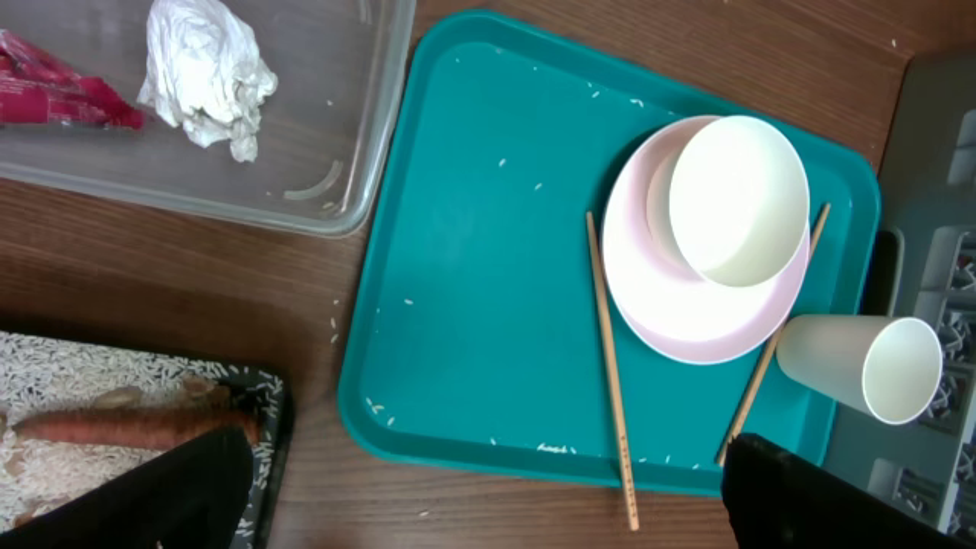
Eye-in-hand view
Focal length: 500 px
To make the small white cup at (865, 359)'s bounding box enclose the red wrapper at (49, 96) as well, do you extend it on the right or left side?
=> Left.
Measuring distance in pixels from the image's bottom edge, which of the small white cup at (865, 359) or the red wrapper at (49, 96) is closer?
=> The small white cup.
